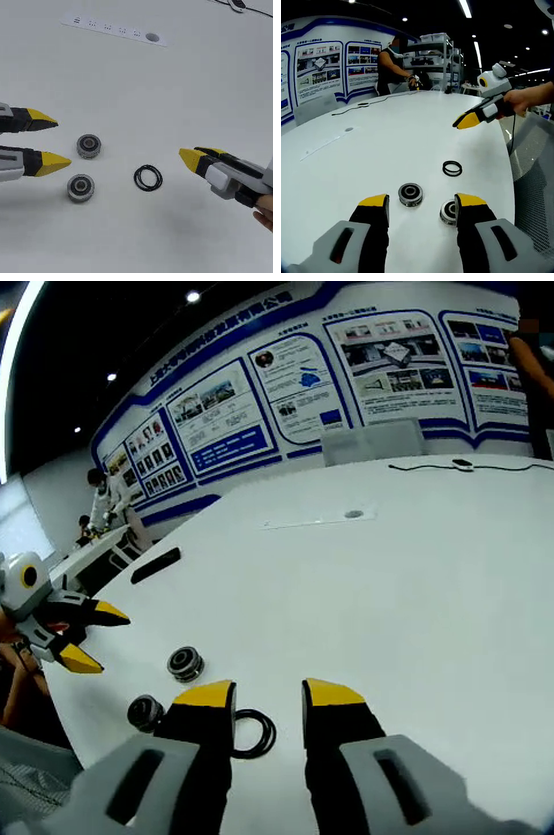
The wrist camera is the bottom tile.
point (377, 375) observed depth:
1.38 meters
measured distance point (377, 375) to point (215, 496):
2.13 meters
point (242, 512) ↔ point (191, 392) distance:
2.20 meters
